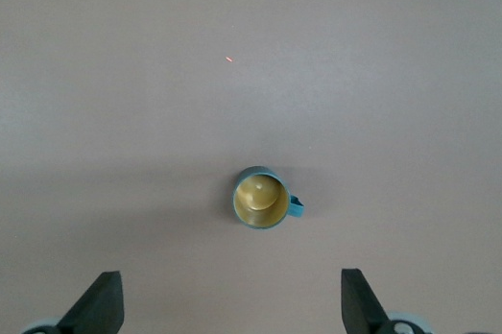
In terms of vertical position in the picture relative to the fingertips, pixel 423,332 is further down.
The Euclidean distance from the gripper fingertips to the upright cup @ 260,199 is 45.0 cm.
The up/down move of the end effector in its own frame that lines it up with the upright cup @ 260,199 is 8.6 cm down.
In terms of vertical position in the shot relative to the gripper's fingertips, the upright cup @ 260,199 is further up.
